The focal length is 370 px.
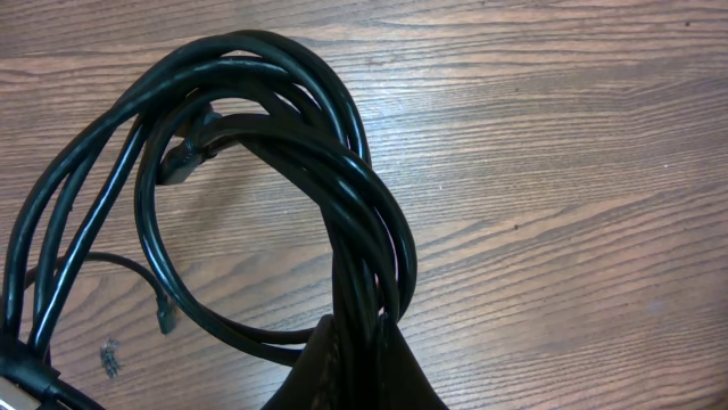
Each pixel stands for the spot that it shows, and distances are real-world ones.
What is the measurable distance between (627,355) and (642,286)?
6.0 centimetres

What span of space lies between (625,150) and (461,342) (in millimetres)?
208

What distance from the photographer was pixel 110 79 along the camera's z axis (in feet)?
0.865

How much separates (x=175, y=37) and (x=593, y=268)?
1.224 feet

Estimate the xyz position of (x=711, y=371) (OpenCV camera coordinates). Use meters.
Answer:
(0.301, 0.144, 0.319)

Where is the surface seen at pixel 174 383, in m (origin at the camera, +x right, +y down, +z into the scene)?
(-0.144, 0.134, 0.276)

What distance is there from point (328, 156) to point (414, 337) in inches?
9.67

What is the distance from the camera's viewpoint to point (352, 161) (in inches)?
3.22

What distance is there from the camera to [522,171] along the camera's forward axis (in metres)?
0.296

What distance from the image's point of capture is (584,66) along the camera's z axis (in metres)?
0.298

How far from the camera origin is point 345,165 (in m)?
0.082

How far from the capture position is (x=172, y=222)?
0.891 ft

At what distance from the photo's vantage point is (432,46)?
0.285 meters

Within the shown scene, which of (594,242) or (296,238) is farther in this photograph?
(594,242)

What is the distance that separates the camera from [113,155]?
0.265m

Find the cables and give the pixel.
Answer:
(370, 212)

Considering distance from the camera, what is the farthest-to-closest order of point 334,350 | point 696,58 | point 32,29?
point 696,58 > point 32,29 > point 334,350

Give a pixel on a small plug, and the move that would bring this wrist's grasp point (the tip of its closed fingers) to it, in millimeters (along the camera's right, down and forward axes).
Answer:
[167, 313], offset (-146, 47, 178)

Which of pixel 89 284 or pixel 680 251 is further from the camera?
pixel 680 251
